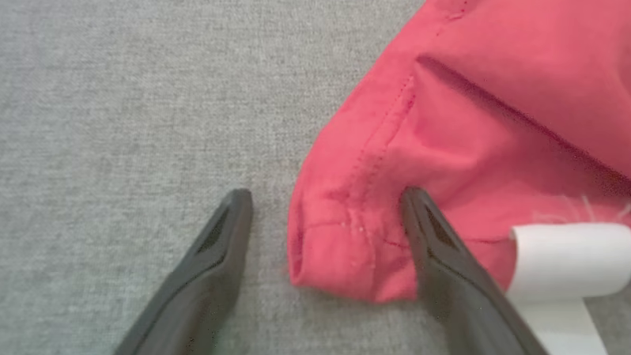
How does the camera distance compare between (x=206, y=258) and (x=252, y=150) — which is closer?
(x=206, y=258)

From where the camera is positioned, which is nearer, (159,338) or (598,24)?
(159,338)

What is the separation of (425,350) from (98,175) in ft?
0.308

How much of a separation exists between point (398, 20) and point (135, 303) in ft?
0.435

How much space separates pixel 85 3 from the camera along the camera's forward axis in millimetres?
146

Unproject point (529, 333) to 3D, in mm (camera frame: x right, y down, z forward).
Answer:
(37, 27, 66)

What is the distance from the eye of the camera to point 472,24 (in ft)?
0.361

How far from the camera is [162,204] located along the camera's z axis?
10.1cm

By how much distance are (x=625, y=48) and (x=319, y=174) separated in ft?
0.290

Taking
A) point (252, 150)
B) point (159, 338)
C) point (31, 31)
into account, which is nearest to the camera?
point (159, 338)

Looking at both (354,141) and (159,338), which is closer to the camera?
(159,338)

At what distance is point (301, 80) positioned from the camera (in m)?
0.129

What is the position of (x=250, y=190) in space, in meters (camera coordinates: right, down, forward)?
(-0.017, 0.004, 0.105)

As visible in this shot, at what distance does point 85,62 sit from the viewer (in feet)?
0.418

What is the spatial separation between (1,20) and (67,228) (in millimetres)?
98

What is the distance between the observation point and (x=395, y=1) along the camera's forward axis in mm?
159

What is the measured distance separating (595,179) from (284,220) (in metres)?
0.086

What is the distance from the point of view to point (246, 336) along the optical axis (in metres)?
0.086

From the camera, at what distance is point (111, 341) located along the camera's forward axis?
8.3cm

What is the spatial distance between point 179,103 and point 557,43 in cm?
10.7

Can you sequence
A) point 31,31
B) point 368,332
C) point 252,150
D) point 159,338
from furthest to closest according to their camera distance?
point 31,31, point 252,150, point 368,332, point 159,338

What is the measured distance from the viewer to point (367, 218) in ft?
0.314

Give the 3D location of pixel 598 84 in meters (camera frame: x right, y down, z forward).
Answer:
(0.068, -0.022, 0.088)
